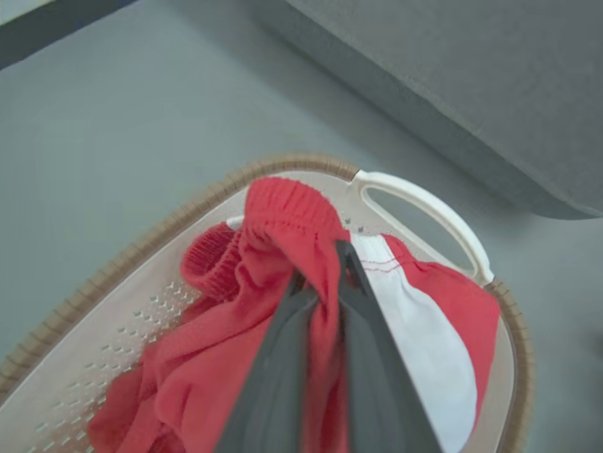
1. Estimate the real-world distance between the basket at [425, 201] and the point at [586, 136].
Approx. 162 mm
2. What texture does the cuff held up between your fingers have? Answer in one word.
Ribbed
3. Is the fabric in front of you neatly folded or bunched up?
Bunched up
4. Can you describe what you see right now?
My gripper is holding a piece of red fabric with a ribbed cuff above a light-colored basket with a tan rim and a white handle, with more red and white fabric inside it.
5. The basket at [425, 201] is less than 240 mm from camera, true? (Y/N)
Y
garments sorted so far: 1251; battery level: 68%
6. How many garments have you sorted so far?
I have sorted 1251 garments so far.
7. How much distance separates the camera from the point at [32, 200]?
Approx. 305 mm
